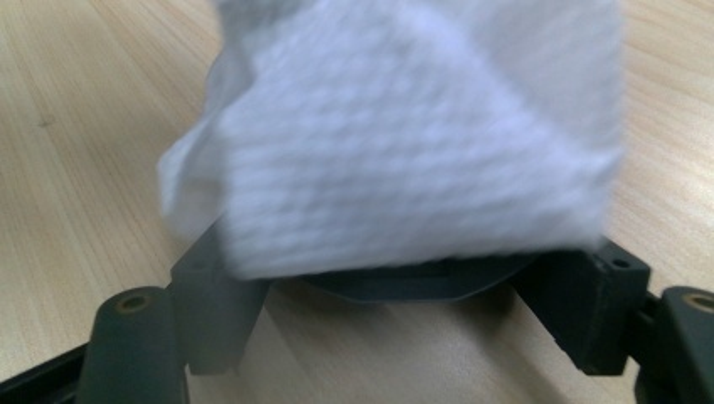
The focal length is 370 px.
(1) From the camera, how far is the spot at <713, 127>? Use millimeters.
Solution: 132 mm
(2) How far from the spot at <586, 64> is the spot at <713, 127>? Use millimeters.
Solution: 107 mm
(3) What's the z-distance of the spot at <192, 288> from the camera? Use millimeters.
Solution: 59 mm
(4) Tell which is farther away: the spot at <425, 317> or the spot at <234, 147>.
Solution: the spot at <425, 317>
(5) please estimate depth for the spot at <613, 147>
Use millimeters.
Solution: 70 mm
(6) If I'm looking through this camera, how far away is the spot at <403, 256>? Use millimeters.
Solution: 65 mm
